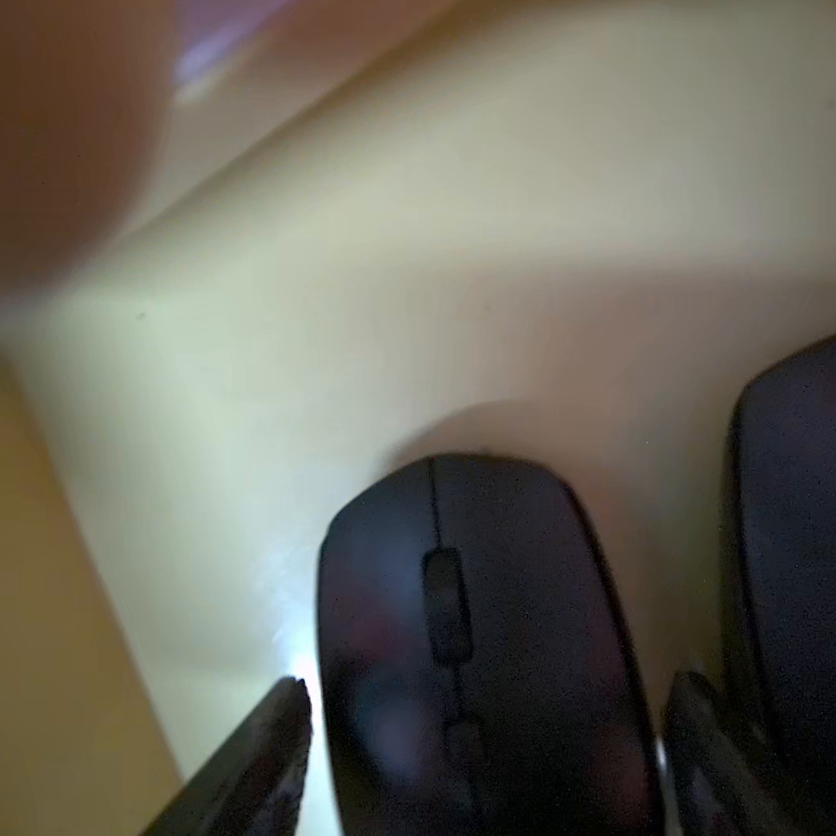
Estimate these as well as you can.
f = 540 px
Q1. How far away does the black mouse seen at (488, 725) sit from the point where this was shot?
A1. around 8.3 centimetres

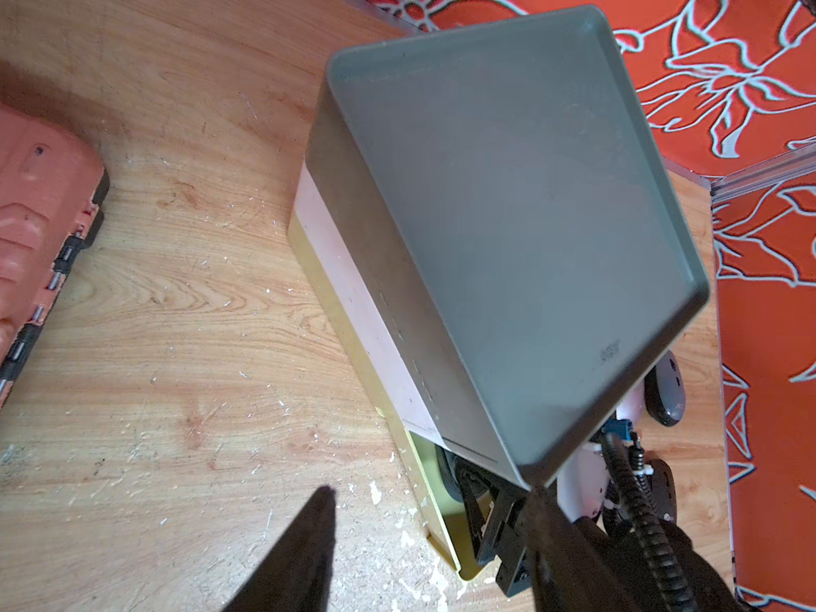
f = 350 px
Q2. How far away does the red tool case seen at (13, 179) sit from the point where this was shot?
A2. around 21.1 centimetres

